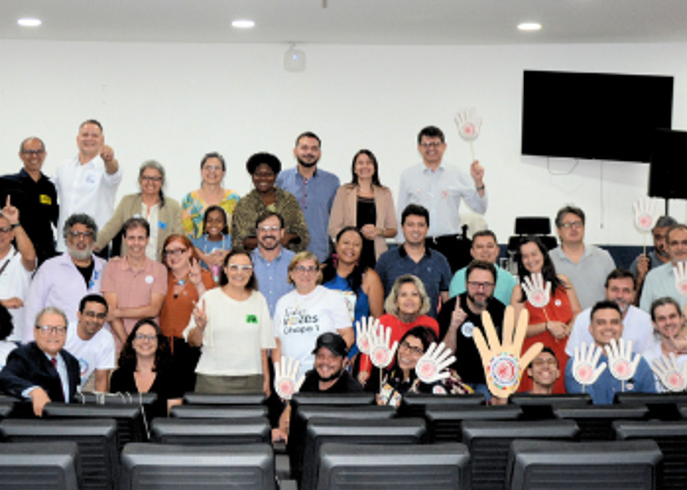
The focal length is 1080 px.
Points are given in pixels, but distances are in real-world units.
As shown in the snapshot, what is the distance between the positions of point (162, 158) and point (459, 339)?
5915mm

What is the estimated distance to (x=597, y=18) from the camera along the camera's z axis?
9670 millimetres

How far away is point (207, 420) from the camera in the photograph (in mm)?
4004

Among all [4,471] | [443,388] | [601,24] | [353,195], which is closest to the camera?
[4,471]

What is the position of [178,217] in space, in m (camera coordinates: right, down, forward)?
(-1.25, -0.21, 8.15)

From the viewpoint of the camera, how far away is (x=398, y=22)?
32.1ft

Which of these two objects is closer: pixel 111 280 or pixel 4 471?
pixel 4 471

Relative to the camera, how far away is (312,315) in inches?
250

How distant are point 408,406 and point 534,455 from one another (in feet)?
5.02

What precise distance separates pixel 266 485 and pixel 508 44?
9.20m

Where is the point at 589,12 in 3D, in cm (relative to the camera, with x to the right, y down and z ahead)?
(211, -200, 931)

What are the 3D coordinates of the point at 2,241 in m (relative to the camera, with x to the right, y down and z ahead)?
(-2.17, -0.02, 6.84)

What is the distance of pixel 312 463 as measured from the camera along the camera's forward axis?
333 centimetres

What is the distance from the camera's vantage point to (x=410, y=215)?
7164mm

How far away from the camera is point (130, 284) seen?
21.9 feet

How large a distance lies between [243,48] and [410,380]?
253 inches

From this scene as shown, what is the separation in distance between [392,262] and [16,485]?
4.57 meters

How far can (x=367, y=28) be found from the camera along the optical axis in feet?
33.5

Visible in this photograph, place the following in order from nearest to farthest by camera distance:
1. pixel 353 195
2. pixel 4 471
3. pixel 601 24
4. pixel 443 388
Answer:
pixel 4 471
pixel 443 388
pixel 353 195
pixel 601 24

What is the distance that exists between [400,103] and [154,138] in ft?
8.76

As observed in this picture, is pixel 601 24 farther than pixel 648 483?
Yes

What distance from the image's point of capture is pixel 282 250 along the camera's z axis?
717 centimetres

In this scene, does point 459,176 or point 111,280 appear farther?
point 459,176
